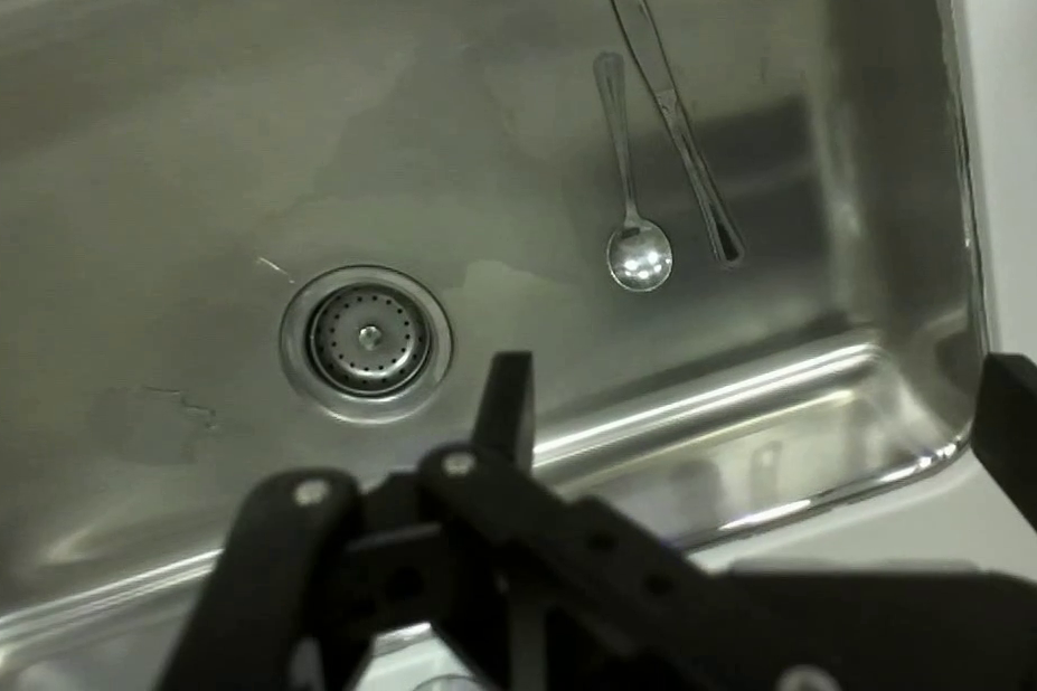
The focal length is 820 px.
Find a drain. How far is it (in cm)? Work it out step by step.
Position in the image: (365, 340)
Edges: (293, 298), (436, 385)
Size in pixels = √((436 - 293)² + (385 - 298)²) = 167 px
Real size ≈ 11.1 cm
Distance from the camera = focal length · real size / size in pixels = 820 · 11.1 / 167 = 54.5 cm
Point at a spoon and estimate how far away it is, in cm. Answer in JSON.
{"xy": [639, 247], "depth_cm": 55.3}
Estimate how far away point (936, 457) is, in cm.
49.6
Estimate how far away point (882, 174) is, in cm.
52.0
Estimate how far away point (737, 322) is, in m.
0.581
